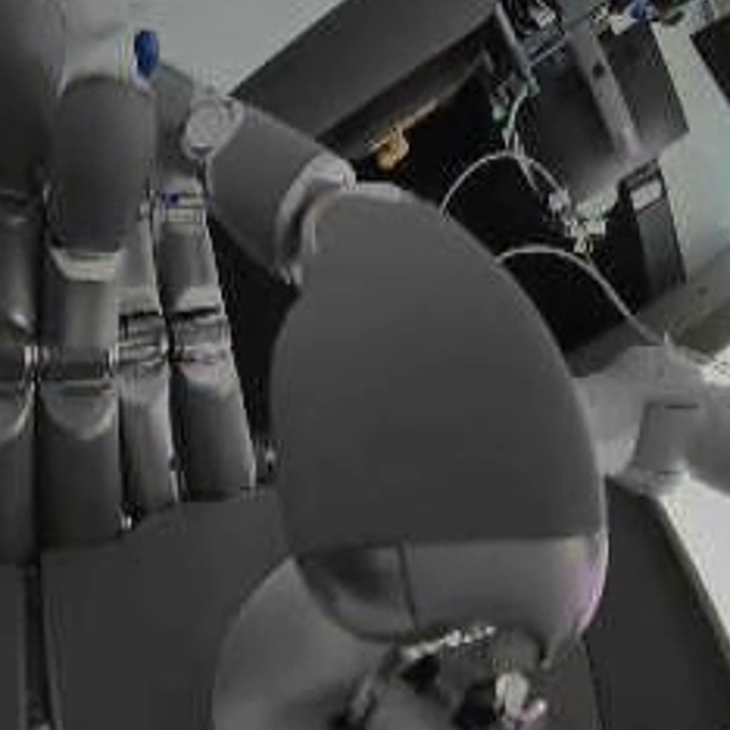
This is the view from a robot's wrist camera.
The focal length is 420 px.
1. closer to camera: the surface at (388, 1) or the surface at (425, 85)?
the surface at (388, 1)
2. I need to know if the surface at (432, 17) is closer than 500 mm to the camera. Reply YES or NO.
YES
3. I need to know which of the surface at (79, 7) and the surface at (606, 151) is farther from the camera.
the surface at (606, 151)
4. I need the actual distance from the surface at (425, 85) to the surface at (388, 1), not the on-screen one. (in millimeters) Roughly is fine.
1146 mm
